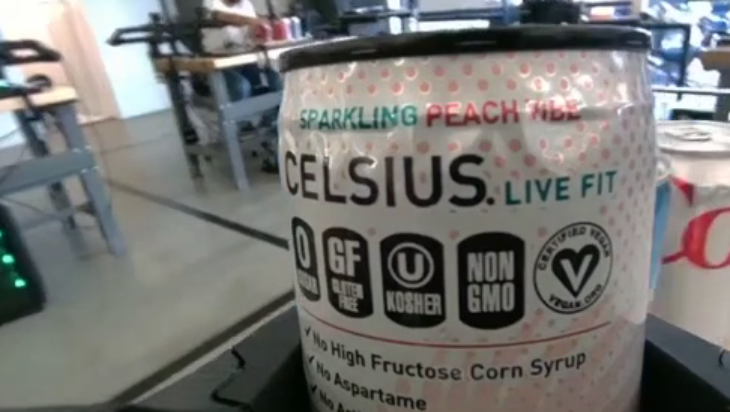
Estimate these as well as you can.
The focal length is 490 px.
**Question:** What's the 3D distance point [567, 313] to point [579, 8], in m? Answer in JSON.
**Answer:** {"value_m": 3.95}

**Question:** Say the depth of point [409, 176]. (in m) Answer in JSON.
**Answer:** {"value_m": 0.06}

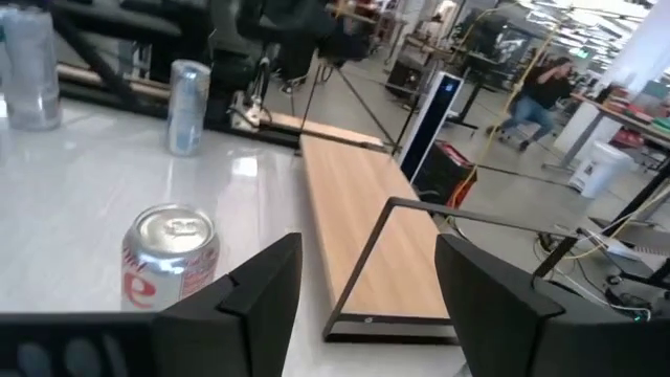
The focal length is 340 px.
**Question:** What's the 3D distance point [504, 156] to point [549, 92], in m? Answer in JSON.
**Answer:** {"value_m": 0.88}

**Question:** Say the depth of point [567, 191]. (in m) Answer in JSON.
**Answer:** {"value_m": 3.92}

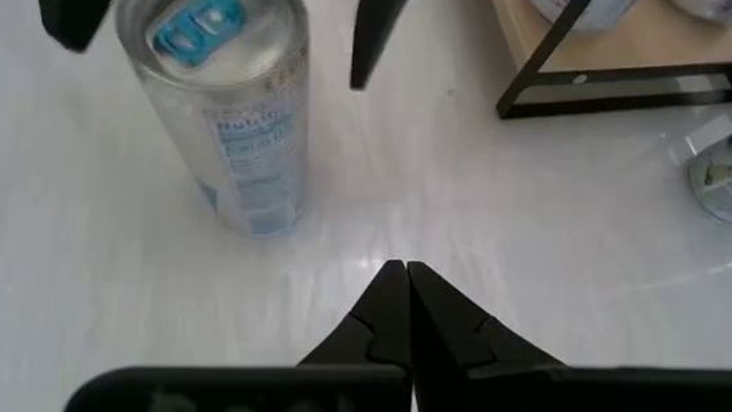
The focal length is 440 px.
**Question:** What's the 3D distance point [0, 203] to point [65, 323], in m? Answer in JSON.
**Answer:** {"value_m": 0.08}

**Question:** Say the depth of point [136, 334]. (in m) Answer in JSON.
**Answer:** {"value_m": 0.21}

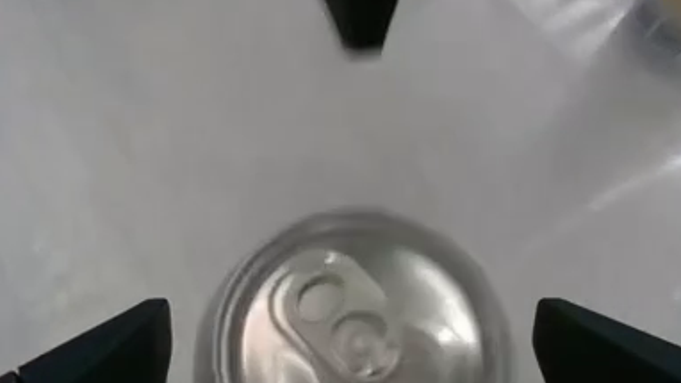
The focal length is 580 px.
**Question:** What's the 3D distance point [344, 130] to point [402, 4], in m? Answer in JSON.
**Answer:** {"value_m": 0.08}

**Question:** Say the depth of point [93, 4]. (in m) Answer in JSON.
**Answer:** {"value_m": 0.29}

